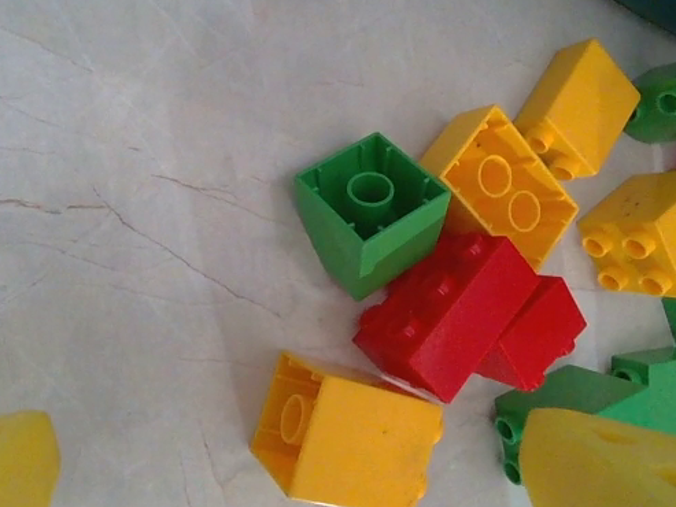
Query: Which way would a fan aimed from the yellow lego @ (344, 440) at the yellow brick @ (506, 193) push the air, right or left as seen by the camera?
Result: right
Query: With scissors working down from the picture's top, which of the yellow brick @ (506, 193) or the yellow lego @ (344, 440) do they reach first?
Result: the yellow brick
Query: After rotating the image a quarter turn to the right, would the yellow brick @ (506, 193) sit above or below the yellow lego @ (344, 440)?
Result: below
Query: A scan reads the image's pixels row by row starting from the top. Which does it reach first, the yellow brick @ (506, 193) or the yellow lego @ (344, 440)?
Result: the yellow brick
